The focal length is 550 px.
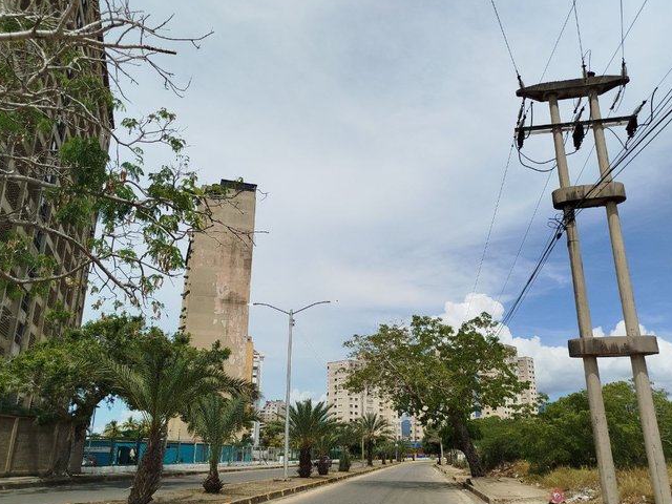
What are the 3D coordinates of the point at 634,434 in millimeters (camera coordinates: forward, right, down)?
(22024, 11765, 7188)

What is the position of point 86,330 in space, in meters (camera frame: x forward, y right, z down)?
(26.74, -12.20, 3.83)

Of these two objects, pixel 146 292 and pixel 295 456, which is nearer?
pixel 146 292

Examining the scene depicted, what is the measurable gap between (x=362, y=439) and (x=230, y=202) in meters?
60.4

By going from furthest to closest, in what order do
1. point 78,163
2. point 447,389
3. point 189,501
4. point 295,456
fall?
point 295,456 > point 447,389 > point 189,501 > point 78,163

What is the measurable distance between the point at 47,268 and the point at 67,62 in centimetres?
421

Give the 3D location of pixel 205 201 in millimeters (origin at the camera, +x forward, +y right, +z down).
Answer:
(9749, -2315, -898)

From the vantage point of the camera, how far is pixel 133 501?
42.1 ft

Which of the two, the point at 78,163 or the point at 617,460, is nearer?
the point at 78,163

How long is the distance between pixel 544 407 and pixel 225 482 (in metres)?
16.0

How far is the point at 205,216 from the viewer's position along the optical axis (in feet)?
33.0

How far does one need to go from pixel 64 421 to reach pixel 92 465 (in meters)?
11.8

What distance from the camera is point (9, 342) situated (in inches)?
1368

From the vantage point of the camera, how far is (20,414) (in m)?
25.3

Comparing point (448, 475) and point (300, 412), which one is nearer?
point (300, 412)

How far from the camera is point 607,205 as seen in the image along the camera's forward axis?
10467 mm

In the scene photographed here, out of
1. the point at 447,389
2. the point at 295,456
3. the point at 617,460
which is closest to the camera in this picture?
the point at 617,460

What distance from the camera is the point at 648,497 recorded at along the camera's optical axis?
509 inches

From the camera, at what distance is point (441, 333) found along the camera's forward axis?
29997 mm

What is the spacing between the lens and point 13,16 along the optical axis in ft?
22.2

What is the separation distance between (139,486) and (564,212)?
11.3 m

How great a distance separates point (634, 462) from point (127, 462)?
108 feet

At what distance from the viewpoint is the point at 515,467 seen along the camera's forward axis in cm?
3693
